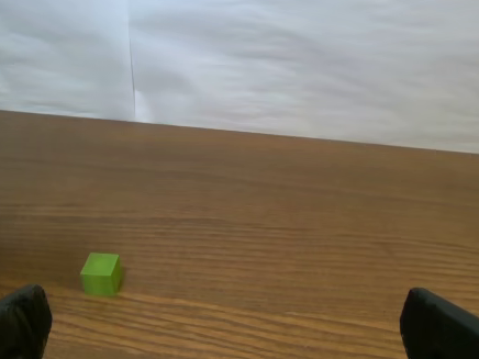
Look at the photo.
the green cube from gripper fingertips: 23.6cm
